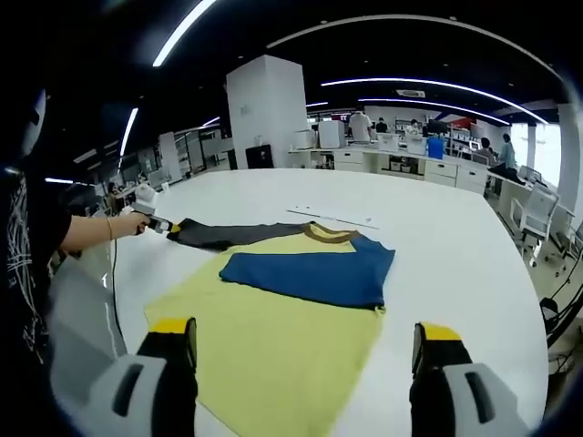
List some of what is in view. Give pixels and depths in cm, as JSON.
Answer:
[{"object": "yellow garment", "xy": [273, 345], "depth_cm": 22.0}, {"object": "white table", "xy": [455, 246], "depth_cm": 34.9}]

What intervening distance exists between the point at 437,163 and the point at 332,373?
228.0cm

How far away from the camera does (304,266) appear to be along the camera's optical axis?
35.3 cm

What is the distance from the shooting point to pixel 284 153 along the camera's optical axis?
2876 mm

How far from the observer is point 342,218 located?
20.55 inches

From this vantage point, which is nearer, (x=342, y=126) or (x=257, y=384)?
(x=257, y=384)

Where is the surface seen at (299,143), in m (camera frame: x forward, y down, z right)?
(2.550, -1.303, -0.032)

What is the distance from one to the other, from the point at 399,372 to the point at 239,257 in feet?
1.196

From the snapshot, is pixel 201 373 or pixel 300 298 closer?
pixel 201 373

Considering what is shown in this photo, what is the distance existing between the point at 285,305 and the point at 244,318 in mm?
67

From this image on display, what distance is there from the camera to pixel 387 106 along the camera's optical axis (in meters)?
4.839

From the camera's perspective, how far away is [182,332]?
0.077 metres

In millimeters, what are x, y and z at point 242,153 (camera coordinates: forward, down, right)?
(3057, -1416, -1031)

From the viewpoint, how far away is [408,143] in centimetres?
186.1

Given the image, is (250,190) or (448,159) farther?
(448,159)

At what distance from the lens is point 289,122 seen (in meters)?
2.787

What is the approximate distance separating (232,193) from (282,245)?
594mm

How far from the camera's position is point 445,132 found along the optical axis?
12.086ft
